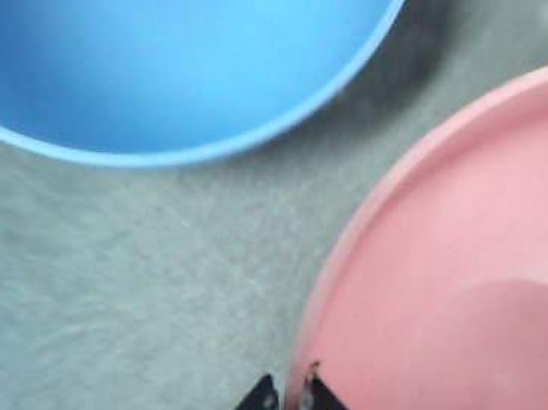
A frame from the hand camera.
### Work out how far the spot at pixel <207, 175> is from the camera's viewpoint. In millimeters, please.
Estimated at 243 mm.

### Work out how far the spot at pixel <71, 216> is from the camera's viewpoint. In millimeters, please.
Estimated at 237 mm.

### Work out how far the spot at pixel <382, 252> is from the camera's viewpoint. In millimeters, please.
Estimated at 157 mm.

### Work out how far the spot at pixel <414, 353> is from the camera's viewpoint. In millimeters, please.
Estimated at 170 mm.

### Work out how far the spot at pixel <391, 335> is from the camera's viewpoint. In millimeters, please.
Estimated at 164 mm.

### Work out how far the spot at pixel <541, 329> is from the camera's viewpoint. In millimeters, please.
Estimated at 174 mm.

